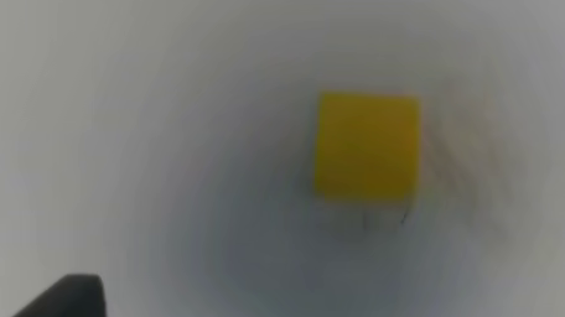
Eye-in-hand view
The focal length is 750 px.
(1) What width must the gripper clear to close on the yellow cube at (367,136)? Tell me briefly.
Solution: Side to side, the width of the yellow cube at (367,136) is about 1.6 inches.
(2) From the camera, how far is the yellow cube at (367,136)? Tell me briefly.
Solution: The estimated depth of the yellow cube at (367,136) from the camera is 11.7 inches.
